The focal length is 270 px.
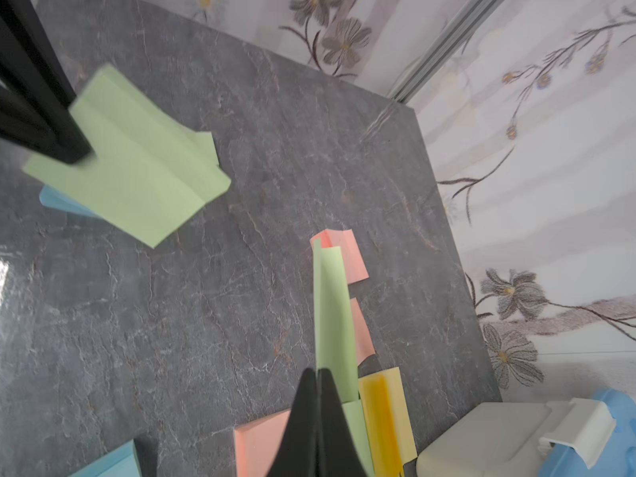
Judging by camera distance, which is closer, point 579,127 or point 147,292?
point 147,292

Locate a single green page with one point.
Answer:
(332, 313)

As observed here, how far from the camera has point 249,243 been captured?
0.37m

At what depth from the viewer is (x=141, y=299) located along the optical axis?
286mm

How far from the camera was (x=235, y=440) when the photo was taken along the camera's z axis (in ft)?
0.91

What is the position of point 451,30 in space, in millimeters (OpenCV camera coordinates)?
(292, -424, 583)

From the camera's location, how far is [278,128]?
18.28 inches

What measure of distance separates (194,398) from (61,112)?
0.26 meters

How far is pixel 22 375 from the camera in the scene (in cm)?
22.8

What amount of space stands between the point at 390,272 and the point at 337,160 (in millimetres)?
215

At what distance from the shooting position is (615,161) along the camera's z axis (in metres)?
0.40

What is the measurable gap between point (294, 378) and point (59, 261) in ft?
0.91

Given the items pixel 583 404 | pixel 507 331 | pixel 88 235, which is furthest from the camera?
pixel 507 331

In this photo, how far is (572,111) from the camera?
43.8 cm

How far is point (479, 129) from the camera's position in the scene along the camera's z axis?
56.6 centimetres

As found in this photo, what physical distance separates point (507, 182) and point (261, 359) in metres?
0.53

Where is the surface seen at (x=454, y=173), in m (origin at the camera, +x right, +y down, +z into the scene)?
(0.307, -0.136, 0.609)

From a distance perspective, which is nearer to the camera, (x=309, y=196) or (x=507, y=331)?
(x=309, y=196)
